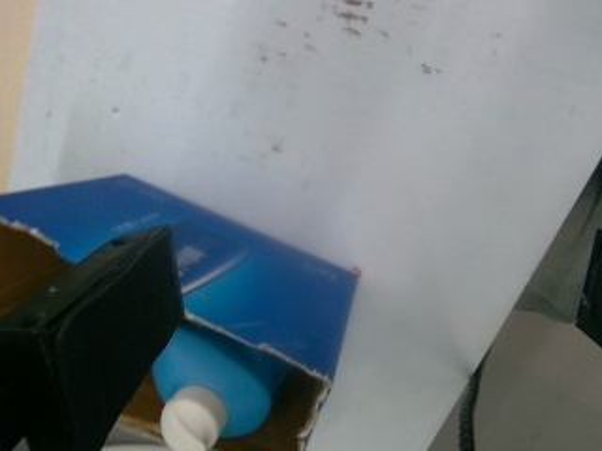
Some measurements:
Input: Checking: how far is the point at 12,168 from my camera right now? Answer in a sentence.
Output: The point at 12,168 appears at a camera distance of 43.4 cm.
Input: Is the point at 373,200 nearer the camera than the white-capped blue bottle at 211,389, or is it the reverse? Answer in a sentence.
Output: Looking at the point at 373,200 and the white-capped blue bottle at 211,389, the camera sits closer to the white-capped blue bottle at 211,389.
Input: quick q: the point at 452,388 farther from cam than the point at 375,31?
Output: Yes
